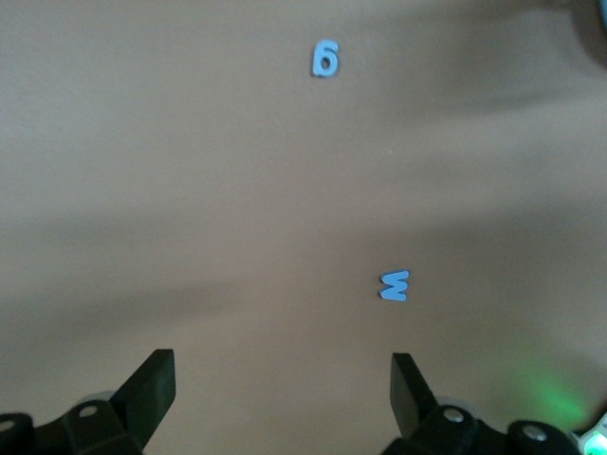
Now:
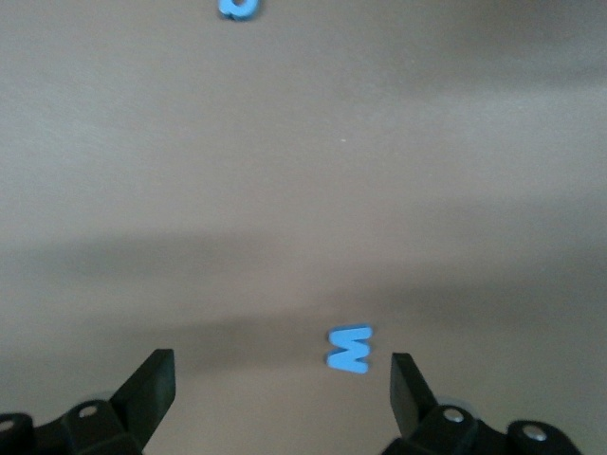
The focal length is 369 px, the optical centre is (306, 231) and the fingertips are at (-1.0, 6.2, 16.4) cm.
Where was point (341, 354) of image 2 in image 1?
[388, 289]
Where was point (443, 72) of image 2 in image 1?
[450, 105]
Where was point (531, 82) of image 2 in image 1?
[503, 107]
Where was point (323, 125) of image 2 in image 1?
[374, 143]
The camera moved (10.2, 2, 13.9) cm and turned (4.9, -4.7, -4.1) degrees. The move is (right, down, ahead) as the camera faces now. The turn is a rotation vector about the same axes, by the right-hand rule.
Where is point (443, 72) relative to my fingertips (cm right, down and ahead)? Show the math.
Match in image 1: (450, 105)
Lens distortion: small
Corrected for the turn = (450, 105) rotated by (-4.9, 4.7, 4.1) degrees = (490, 147)
Parallax in y = 147 - 72 = 75 px
Pixels from centre = 147 - 231 = -84 px
Depth = (focal length * move down - pixels from centre * move ahead) / parallax = (369 * 2 - (-84) * 13.9) / 75 = (738 - (-1167.6)) / 75 = 1905.6 / 75 = 25.4 cm
Right of the camera: about 9.6 cm
Down from the camera: about -11.1 cm
Offset = (right, down, depth) - fingertips = (9.6, -11.1, 25.4) - (-1.0, 6.2, 16.4) = (10.6, -17.3, 9.0) cm
Between the fingers? no
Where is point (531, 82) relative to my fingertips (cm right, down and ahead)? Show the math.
Match in image 1: (503, 107)
Lens distortion: small
Corrected for the turn = (503, 107) rotated by (-4.9, 4.7, 4.1) degrees = (546, 152)
Parallax in y = 152 - 82 = 70 px
Pixels from centre = 152 - 231 = -79 px
Depth = (focal length * move down - pixels from centre * move ahead) / parallax = (369 * 2 - (-79) * 13.9) / 70 = (738 - (-1098.1)) / 70 = 1836.1 / 70 = 26.2 cm
Right of the camera: about 16.2 cm
Down from the camera: about -10.7 cm
Offset = (right, down, depth) - fingertips = (16.2, -10.7, 26.2) - (-1.0, 6.2, 16.4) = (17.2, -16.9, 9.8) cm
Between the fingers? no
